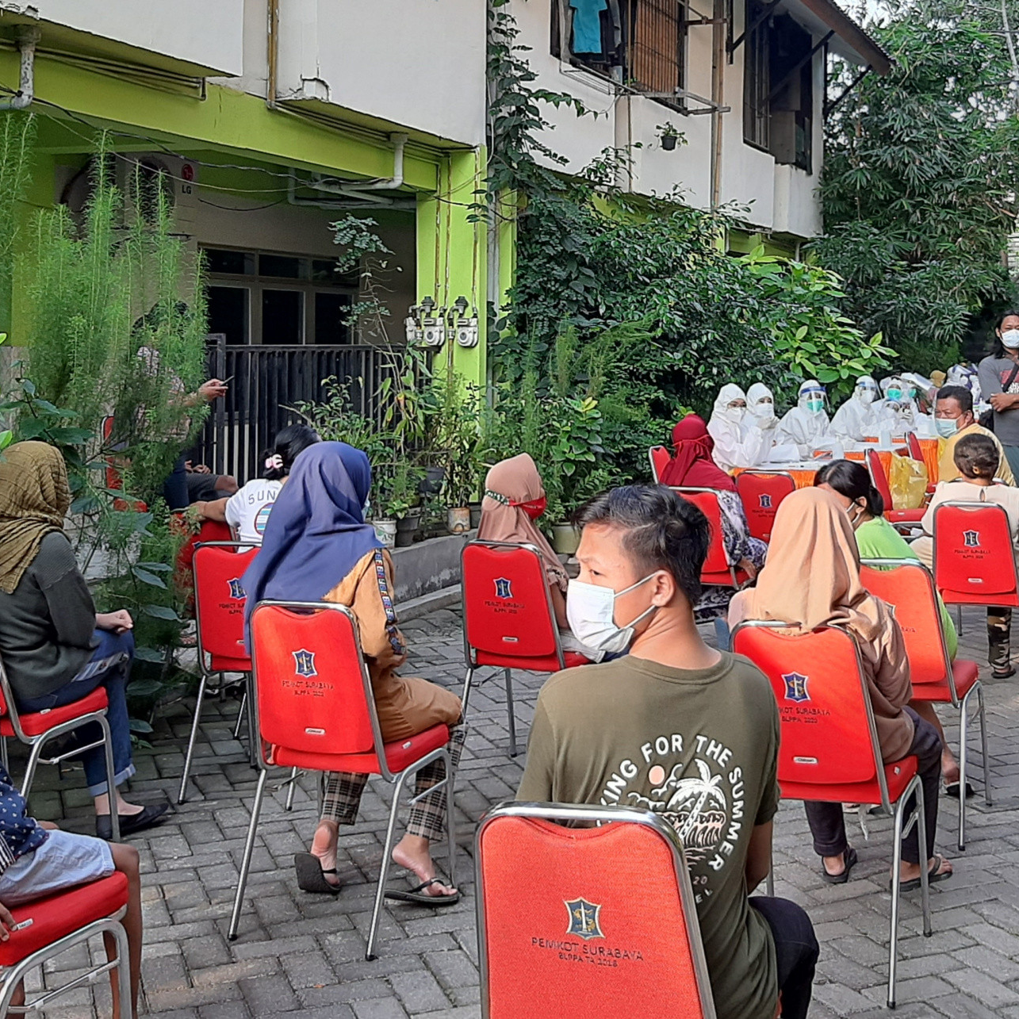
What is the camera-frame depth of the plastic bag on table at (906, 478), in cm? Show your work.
Opposite edges: (907, 456), (907, 509)
Real span across the view ≈ 38.4 cm
Span in the image = 509 - 456 = 53 px
Focal length ≈ 1410 px
Depth = focal length · real span / span in the image = 1410 · 38.4 / 53 = 1021.6 cm
